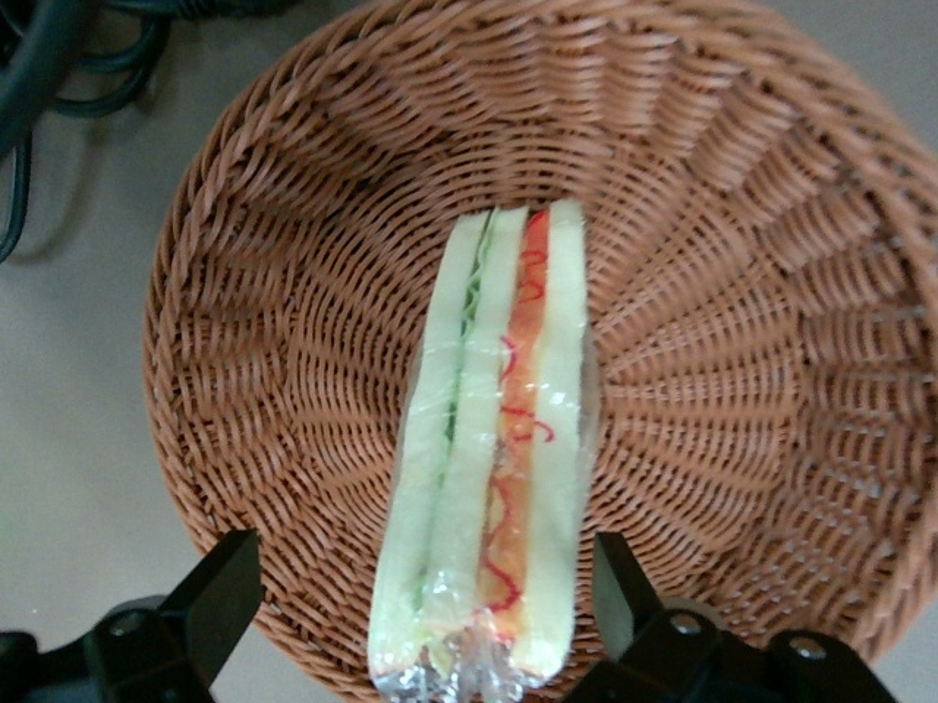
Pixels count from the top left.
Which half of the photo should I crop off to keep the part of the basket at (293, 337), right or left? right
If the basket at (293, 337) were pushed sideways toward the image's middle, would it go right or left? right
